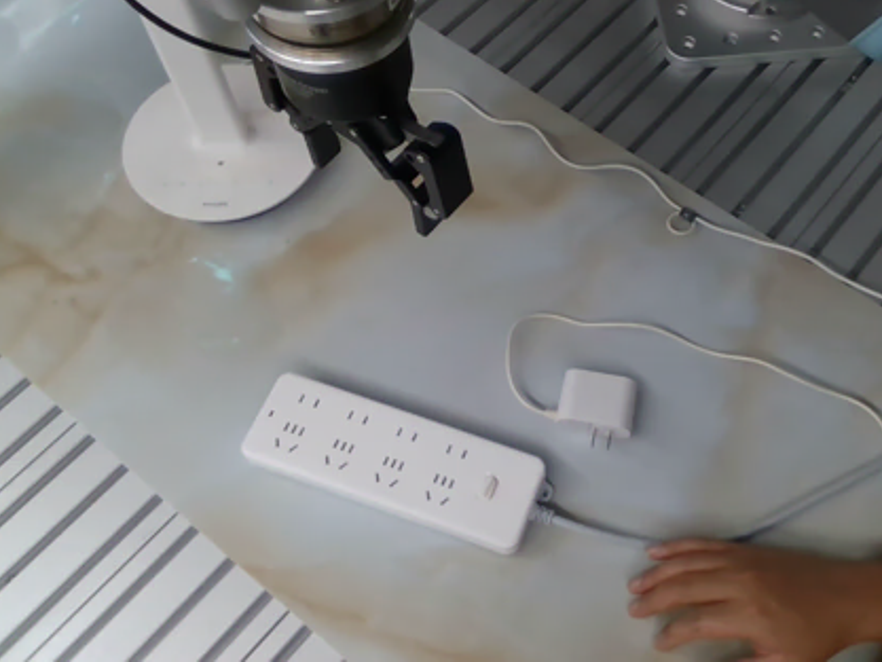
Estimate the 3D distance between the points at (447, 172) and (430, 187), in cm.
1.3
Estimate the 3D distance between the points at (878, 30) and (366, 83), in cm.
53.9
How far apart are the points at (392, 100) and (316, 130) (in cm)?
11.6
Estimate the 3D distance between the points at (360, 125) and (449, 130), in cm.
5.4
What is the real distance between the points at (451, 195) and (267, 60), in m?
0.135
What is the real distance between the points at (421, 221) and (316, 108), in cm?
11.3
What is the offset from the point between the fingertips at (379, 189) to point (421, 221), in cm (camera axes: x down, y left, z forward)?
2.3, -3.3, -3.5
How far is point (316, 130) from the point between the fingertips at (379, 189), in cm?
5.5
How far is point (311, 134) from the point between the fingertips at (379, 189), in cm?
5.6
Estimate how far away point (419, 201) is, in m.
0.588
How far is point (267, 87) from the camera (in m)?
0.608
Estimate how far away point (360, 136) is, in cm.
56.0
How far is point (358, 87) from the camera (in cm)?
51.3
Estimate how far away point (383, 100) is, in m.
0.531
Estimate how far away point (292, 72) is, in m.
0.508
